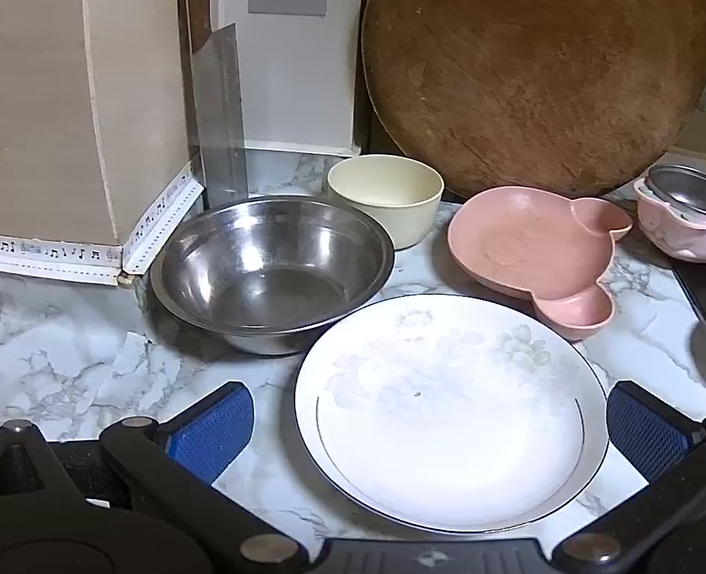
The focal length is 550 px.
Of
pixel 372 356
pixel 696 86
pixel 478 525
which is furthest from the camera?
pixel 696 86

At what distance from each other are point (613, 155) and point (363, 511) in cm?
48.3

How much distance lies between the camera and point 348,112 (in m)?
0.570

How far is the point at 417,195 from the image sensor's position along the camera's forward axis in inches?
22.94

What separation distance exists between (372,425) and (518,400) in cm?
10.8

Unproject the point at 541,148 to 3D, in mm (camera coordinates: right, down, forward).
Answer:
(207, -154, 571)

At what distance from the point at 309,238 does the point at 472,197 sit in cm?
21.7

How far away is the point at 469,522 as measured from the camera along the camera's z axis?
0.985ft

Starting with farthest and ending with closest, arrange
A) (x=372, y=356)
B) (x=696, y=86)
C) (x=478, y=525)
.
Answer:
(x=696, y=86)
(x=372, y=356)
(x=478, y=525)

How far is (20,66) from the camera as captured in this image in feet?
1.033

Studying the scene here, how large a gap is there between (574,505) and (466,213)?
32.4cm

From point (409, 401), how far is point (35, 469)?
1.072ft

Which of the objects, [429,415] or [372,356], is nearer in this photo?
[429,415]

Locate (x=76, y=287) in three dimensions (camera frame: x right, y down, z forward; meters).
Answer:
(-0.227, 0.004, 0.409)

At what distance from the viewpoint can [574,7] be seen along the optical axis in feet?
1.519

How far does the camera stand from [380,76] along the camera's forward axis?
52.4 cm

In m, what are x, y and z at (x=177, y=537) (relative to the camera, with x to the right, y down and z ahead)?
(-0.024, 0.033, 0.064)

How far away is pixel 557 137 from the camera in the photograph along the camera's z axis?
559 mm

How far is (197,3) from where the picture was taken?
0.416 metres

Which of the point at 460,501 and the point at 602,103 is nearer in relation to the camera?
the point at 460,501

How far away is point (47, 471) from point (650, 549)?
0.093 m

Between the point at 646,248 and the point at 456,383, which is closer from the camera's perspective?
the point at 456,383

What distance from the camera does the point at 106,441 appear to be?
92 mm
